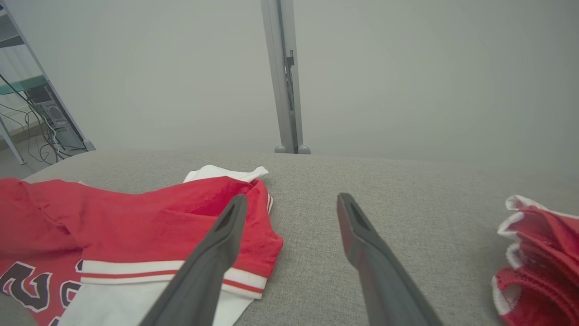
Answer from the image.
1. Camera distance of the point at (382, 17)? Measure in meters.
0.457 meters
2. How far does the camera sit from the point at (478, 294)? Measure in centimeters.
16.7 centimeters
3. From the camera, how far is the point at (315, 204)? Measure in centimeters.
27.0 centimeters
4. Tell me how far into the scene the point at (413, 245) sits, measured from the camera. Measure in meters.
0.209 meters
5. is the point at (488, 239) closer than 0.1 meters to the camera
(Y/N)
N
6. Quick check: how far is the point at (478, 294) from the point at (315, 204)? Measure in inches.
6.5 inches
